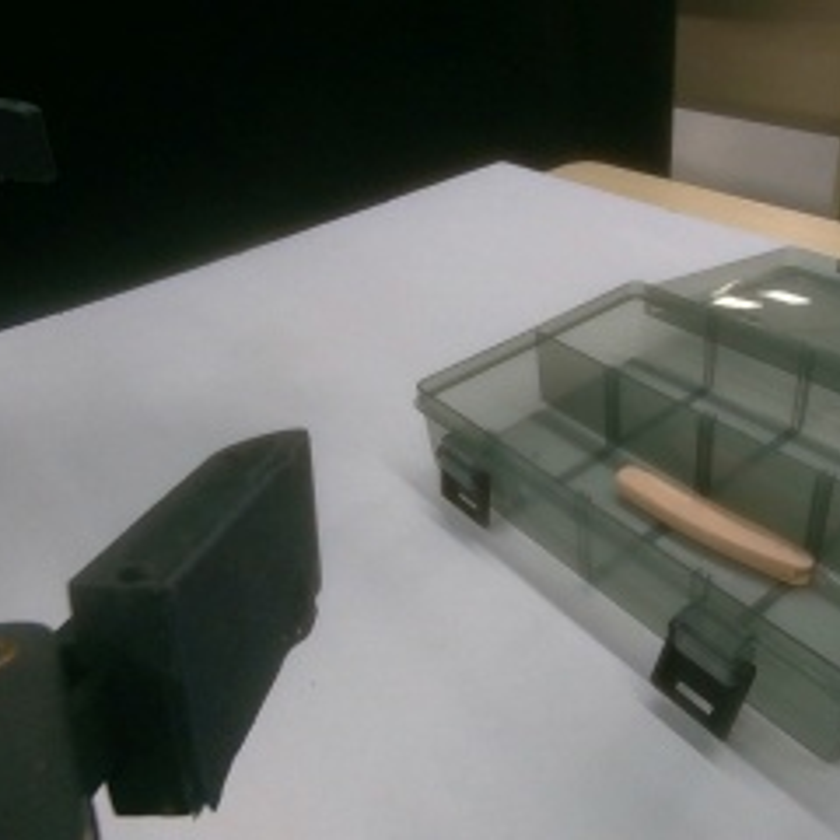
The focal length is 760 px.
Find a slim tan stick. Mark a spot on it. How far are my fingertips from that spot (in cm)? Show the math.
Where the fingertips would meet: pixel (590, 478), depth ≈ 11.2 cm
Slim tan stick: pixel (684, 512), depth ≈ 27.4 cm
Ahead = object depth - fingertip depth = 27.4 - 11.2 = 16.2 cm
Right of the fingertips ≈ 4.7 cm
Down from the fingertips ≈ 2.4 cm
Straight-line distance = √(ahead² + right² + down²) = √(16.2² + 4.7² + 2.4²) = 17.0 cm
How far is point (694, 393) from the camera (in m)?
0.350
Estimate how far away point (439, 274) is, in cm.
48.5
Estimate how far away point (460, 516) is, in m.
0.299
